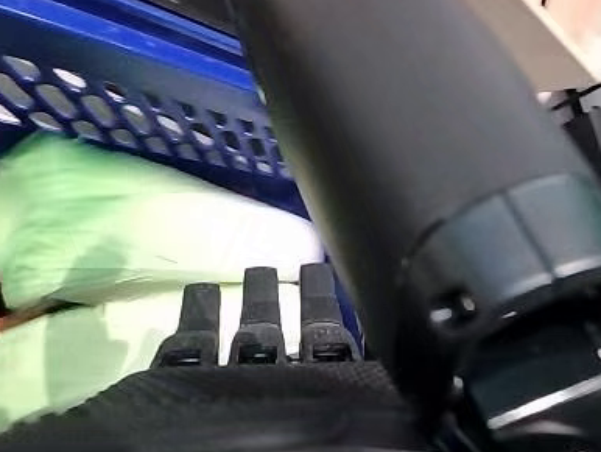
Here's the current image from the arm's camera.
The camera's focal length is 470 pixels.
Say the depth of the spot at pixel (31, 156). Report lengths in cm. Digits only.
35.2
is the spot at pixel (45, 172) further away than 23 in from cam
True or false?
false
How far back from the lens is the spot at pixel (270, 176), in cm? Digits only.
47.3
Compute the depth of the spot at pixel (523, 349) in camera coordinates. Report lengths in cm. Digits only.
5.5
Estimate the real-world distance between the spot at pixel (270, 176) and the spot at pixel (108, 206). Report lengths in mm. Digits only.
164
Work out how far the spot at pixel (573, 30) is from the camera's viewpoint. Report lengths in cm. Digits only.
38.8
